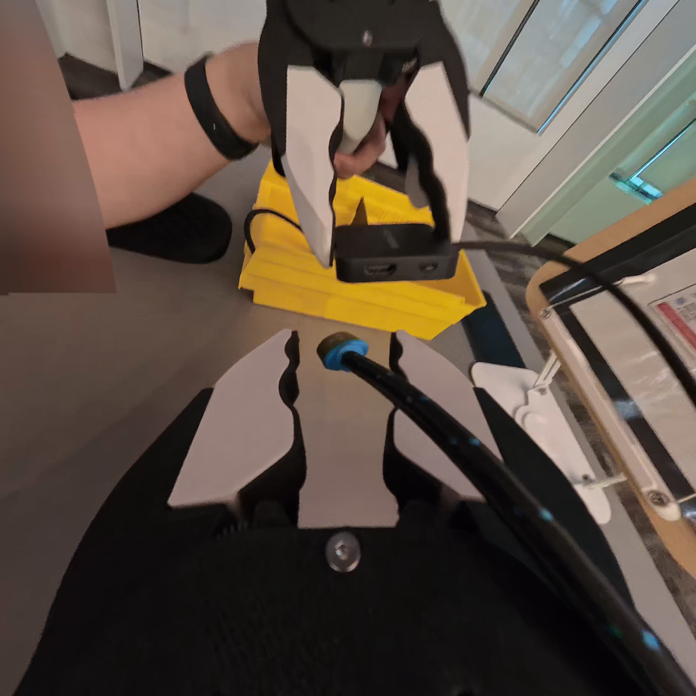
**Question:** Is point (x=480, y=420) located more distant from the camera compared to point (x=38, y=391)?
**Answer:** No.

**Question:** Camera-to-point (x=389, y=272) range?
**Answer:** 140 millimeters.

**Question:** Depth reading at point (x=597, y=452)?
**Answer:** 1616 millimeters.

